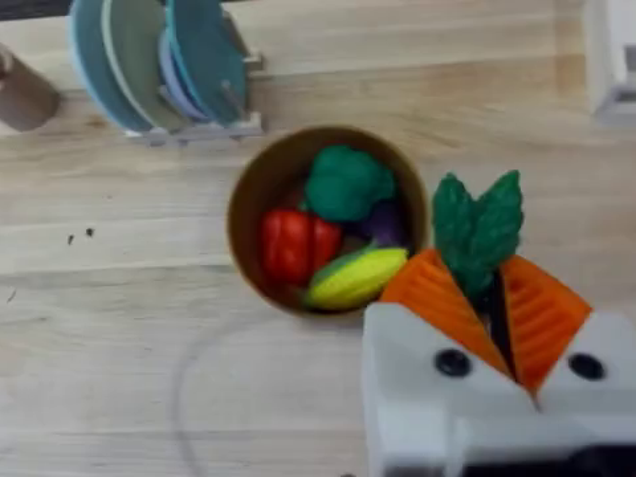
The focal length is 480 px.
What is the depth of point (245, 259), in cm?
34.0
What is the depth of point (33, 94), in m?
0.448
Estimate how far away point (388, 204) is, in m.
0.360
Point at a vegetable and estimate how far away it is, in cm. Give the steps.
Position in the image: (301, 240)
Edges: (284, 283), (307, 214)
Span in pixels = sqrt((307 - 284)^2 + (283 - 214)^2) = 73 px
Real span: about 5.7 cm
Depth = focal length * real span / span in pixels = 480 * 5.7 / 73 = 37.5 cm
